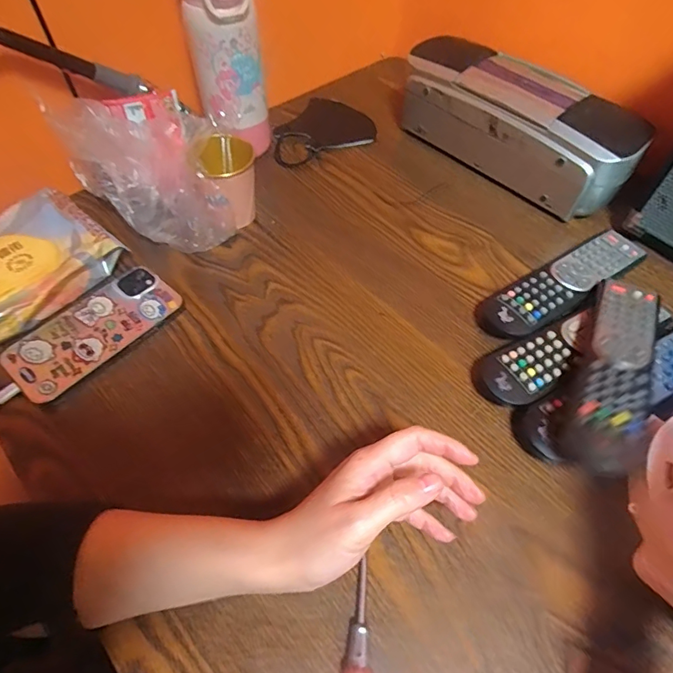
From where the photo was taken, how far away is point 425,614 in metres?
0.294

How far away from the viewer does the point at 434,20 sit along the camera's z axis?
2.397 ft

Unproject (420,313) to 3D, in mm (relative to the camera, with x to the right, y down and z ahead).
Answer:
(81, -22, 438)

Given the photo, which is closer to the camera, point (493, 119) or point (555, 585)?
point (555, 585)

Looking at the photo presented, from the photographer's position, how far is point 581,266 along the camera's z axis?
17.44 inches

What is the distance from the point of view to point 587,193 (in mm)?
472

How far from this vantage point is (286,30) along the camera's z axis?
0.566 meters

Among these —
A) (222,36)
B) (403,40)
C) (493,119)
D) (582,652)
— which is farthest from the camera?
(403,40)

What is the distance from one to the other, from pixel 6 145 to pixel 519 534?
2.115 ft

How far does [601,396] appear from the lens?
324 mm

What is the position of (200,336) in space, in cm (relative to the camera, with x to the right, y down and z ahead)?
(-12.6, 0.0, 42.4)

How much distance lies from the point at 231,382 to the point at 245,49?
33.3cm

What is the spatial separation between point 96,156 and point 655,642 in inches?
23.45

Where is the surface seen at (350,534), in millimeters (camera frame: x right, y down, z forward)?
(7, 103, 238)

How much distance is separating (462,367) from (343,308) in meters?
0.124

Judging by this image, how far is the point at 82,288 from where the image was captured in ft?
1.425

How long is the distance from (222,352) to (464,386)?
21.7cm

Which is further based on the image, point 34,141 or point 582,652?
point 34,141

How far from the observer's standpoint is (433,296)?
17.70 inches

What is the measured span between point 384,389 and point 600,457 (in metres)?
0.165

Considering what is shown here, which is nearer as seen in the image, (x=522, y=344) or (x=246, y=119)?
(x=522, y=344)

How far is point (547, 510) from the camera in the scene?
1.094 feet

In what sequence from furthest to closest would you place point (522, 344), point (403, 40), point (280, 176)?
point (403, 40), point (280, 176), point (522, 344)
